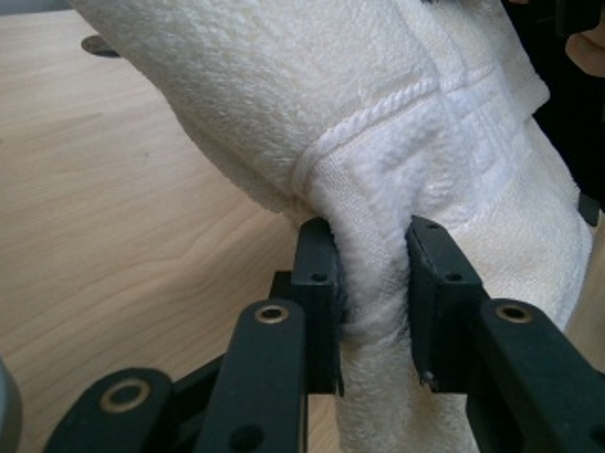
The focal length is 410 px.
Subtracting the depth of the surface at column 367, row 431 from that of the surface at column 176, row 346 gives 129 millimetres.
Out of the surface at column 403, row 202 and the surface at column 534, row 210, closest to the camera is the surface at column 403, row 202.
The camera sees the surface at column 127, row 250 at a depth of 258 millimetres.
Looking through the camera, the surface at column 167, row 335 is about 225 millimetres away.
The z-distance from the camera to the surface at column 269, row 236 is 286 millimetres.
